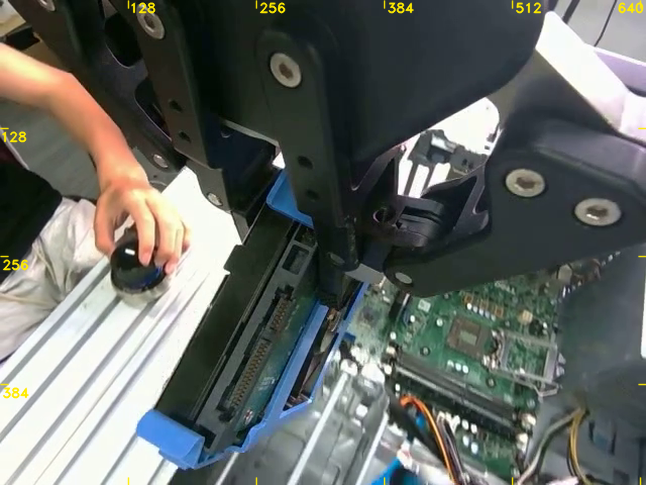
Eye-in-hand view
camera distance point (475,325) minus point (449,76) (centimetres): 39.5
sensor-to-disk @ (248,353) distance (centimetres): 11.9
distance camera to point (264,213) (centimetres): 12.6
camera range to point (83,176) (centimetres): 171.3
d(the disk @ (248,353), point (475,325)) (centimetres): 39.5
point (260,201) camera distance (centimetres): 12.8
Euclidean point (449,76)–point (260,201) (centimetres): 7.8
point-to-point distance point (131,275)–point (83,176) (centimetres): 154.4
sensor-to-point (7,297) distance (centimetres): 69.9
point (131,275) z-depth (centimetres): 44.9
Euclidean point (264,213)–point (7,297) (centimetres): 79.6
